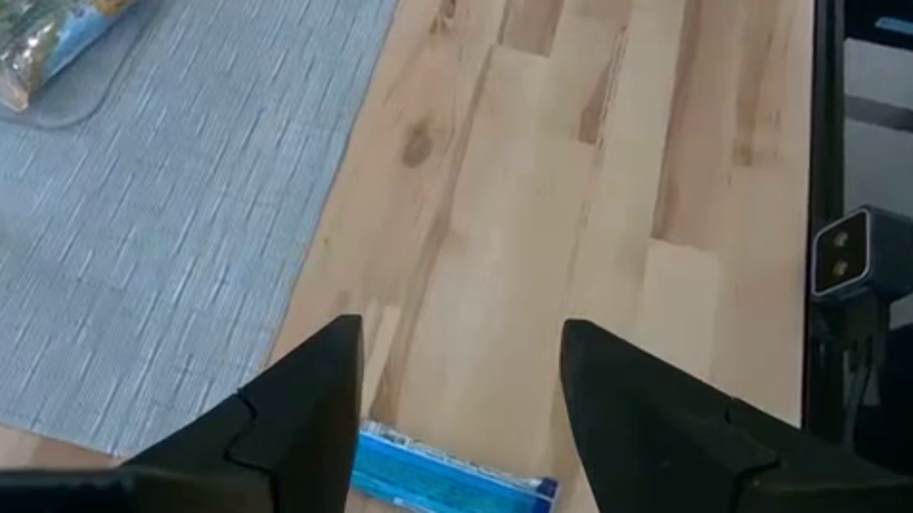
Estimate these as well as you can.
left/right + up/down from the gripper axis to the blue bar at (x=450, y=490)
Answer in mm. Right: 7 millimetres, down: 166 millimetres.
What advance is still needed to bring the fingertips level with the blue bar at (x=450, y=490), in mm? Approx. 151 millimetres.
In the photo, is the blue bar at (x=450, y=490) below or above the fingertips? Below.
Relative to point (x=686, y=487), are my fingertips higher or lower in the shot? Higher.
